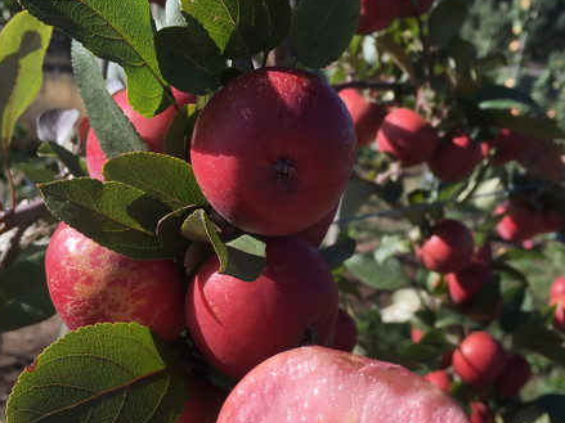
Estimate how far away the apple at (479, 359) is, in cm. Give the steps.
Opposite edges: (495, 339), (462, 381)
True span ≈ 3.1 cm
Span in the image = √((495 − 462)² + (381 − 339)²) = 53 px
Focal length ≈ 730 px
Depth = focal length × true span / span in the image = 730 × 3.1 / 53 = 42.7 cm
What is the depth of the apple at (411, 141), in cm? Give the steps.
Opposite edges: (383, 120), (433, 153)
True span ≈ 3.2 cm
Span in the image = √((433 − 383)² + (153 − 120)²) = 60 px
Depth = focal length × true span / span in the image = 730 × 3.2 / 60 = 38.9 cm
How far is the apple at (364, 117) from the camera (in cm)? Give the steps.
Opposite edges: (346, 88), (367, 145)
True span ≈ 3.4 cm
Span in the image = √((367 − 346)² + (145 − 88)²) = 61 px
Depth = focal length × true span / span in the image = 730 × 3.4 / 61 = 40.7 cm
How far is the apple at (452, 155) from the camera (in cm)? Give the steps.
Opposite edges: (470, 137), (440, 181)
True span ≈ 2.9 cm
Span in the image = √((470 − 440)² + (181 − 137)²) = 53 px
Depth = focal length × true span / span in the image = 730 × 2.9 / 53 = 39.9 cm
